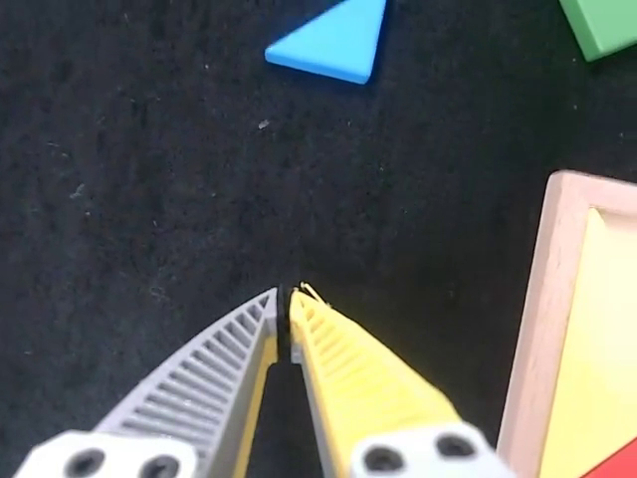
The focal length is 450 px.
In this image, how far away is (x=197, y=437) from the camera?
0.079 m

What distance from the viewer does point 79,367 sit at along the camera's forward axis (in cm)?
13.9

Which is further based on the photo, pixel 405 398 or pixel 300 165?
pixel 300 165

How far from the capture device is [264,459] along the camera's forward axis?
0.140m

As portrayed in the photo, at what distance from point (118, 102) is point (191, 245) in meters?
0.050

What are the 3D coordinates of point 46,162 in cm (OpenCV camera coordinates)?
(-8.1, -2.2, 14.1)

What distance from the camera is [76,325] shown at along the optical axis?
0.139 m

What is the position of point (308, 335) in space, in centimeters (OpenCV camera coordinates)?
(0.0, 2.6, 11.5)

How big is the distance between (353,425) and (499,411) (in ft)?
0.277

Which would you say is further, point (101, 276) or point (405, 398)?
point (101, 276)

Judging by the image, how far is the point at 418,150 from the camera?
14.8cm

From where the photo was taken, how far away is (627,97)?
6.02 inches

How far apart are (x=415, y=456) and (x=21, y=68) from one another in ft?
0.506

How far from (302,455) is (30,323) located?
0.093 m

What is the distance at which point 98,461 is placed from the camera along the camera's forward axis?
0.234 feet

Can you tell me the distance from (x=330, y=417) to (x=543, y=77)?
0.131m

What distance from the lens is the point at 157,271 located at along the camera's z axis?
14.1 cm

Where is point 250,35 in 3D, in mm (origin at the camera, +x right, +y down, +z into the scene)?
(-18, -63, 146)

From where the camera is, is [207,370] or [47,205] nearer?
[207,370]

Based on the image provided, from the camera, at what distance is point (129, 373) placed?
0.139 meters

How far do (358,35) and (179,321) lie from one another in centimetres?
10.5
